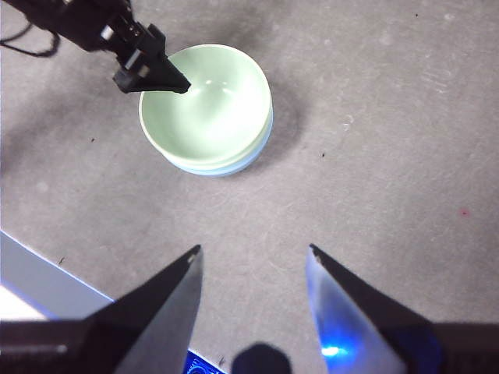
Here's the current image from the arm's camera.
Q: How far forward is the top green bowl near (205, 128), measured from the fingertips along where the gripper points in inches? No need to be exact. Reply in plain English.
A: Approx. 12 inches.
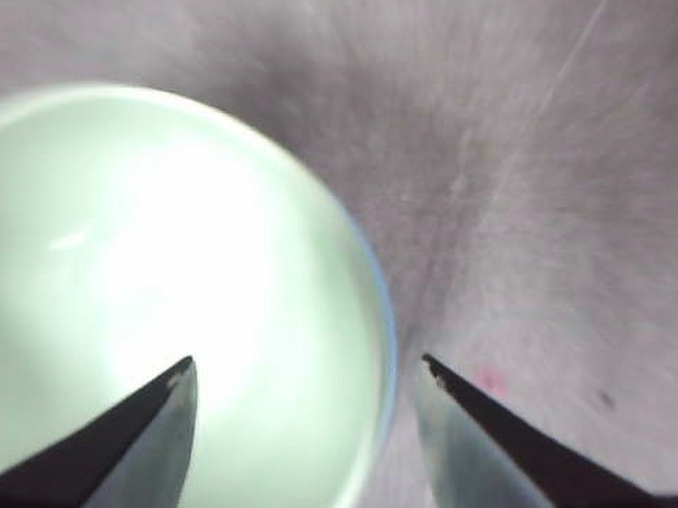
Q: How far forward is the bowl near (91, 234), measured from the fingertips along where the gripper points in inches? No need to be exact. Reply in plain English.
A: Approx. 3 inches.
